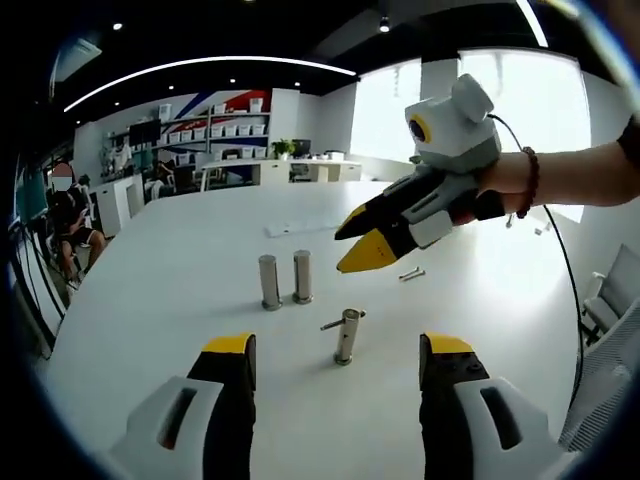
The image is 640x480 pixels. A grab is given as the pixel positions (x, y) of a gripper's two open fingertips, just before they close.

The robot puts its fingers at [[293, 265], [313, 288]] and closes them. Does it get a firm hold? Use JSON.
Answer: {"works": true}

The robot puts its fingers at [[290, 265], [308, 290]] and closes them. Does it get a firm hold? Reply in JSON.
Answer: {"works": true}

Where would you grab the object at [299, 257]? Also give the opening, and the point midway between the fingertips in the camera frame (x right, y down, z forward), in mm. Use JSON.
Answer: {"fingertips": [[286, 267], [322, 282]], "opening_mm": 54, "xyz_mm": [-35, 38, 251]}

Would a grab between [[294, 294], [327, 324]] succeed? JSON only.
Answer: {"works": false, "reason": "misses"}

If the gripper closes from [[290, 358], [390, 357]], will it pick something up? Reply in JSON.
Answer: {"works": false, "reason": "misses"}

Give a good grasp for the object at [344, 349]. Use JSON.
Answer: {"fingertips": [[312, 349], [366, 327]]}

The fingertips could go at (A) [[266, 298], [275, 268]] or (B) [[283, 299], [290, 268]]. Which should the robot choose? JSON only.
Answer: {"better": "A", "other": "slips"}

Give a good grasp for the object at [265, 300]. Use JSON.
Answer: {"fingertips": [[251, 283], [286, 280]]}

